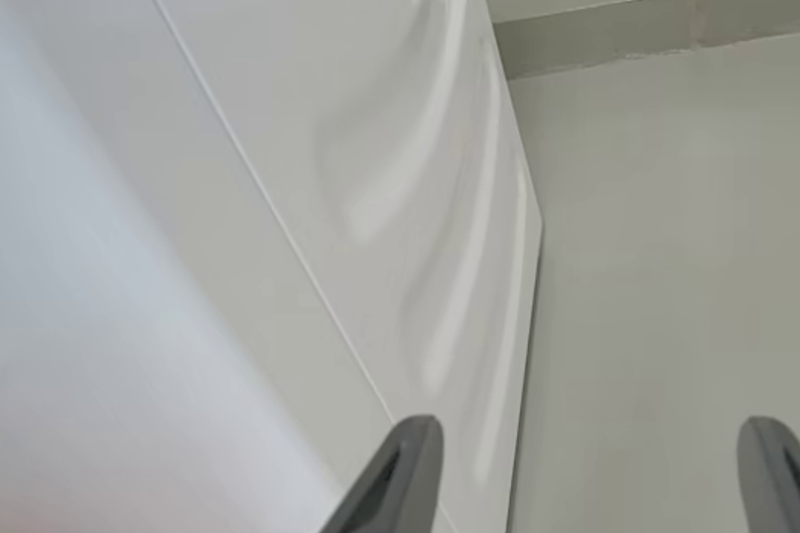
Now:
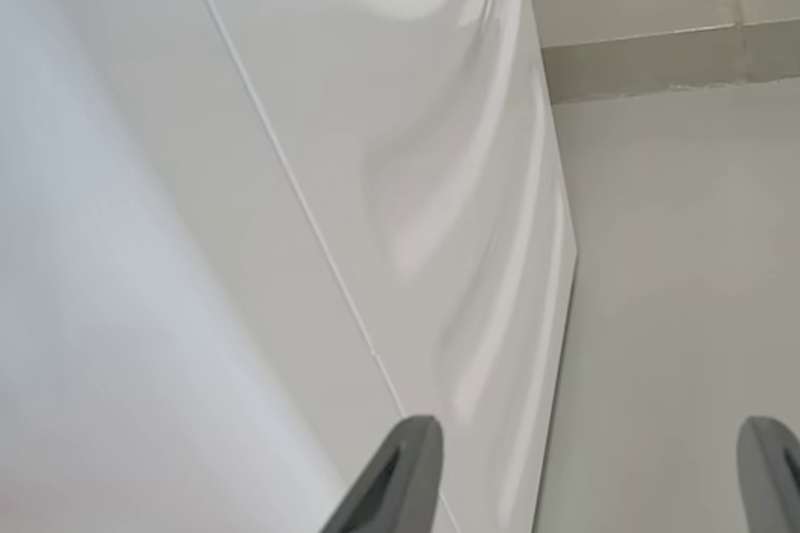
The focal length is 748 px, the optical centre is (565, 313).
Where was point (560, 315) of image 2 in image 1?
[529, 286]
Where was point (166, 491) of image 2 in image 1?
[142, 464]
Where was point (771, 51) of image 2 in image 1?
[727, 14]
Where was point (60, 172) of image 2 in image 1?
[9, 152]
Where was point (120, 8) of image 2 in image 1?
out of view
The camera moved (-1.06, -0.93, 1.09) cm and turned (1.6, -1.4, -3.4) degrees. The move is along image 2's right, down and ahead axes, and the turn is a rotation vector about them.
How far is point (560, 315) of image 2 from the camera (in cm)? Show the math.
In image 1: (529, 286)
Lens distortion: small
Without the rotation = (529, 286) rotated by (-1.6, 1.4, 3.4) degrees = (548, 305)
Shift in x = 548 - 560 = -12 px
Pixels from centre = 548 - 565 = -17 px
Depth = (focal length * move right - pixels from centre * move ahead) / shift = (748 * (-1.06) - (-17) * 1.09) / (-12) = (-792.88 - (-18.53)) / (-12) = -774.35 / (-12) = 64.5 cm
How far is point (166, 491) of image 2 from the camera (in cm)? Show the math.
In image 1: (142, 464)
Lens distortion: small
Without the rotation = (142, 464) rotated by (-1.6, 1.4, 3.4) degrees = (155, 459)
Shift in y = 459 - 491 = -32 px
Pixels from centre = 459 - 313 = 146 px
Depth = (focal length * move down - pixels from centre * move ahead) / shift = (748 * (-0.93) - 146 * 1.09) / (-32) = (-695.64 - 159.14) / (-32) = -854.78 / (-32) = 26.7 cm
